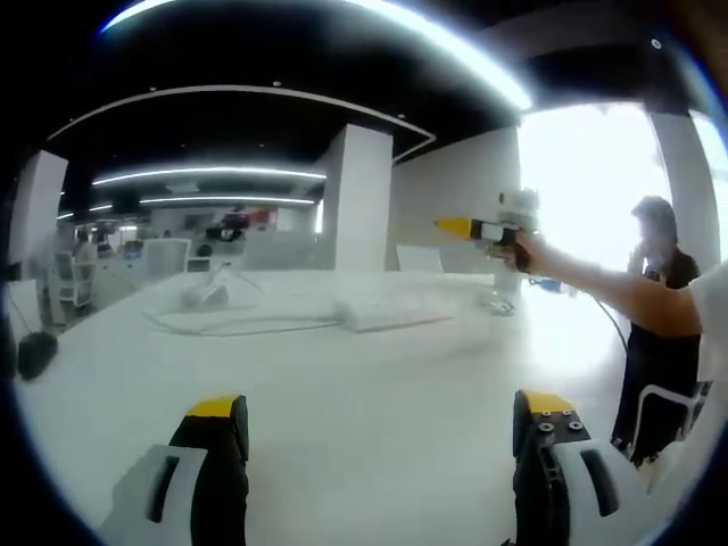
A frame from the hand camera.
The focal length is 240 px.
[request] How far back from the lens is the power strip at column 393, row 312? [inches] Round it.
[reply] About 15 in.
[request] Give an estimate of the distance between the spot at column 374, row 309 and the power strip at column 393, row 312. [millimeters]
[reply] About 33 mm.
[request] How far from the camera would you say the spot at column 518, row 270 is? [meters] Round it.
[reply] About 0.37 m.
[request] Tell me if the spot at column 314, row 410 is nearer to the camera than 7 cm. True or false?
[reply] False.
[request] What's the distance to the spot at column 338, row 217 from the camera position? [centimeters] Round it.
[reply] About 290 cm.
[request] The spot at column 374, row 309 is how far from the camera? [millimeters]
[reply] About 360 mm.
